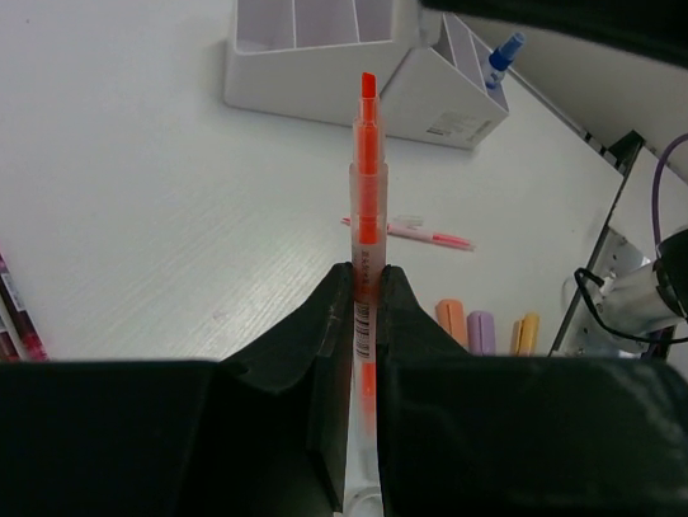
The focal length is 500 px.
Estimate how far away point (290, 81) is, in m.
0.451
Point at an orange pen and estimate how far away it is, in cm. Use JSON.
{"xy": [370, 169], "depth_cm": 12.1}
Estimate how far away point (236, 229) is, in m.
0.419
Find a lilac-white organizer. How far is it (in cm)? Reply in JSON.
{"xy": [307, 33], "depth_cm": 48.7}
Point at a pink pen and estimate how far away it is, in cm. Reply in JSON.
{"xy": [400, 230], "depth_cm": 48.2}
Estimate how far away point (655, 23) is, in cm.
9.6
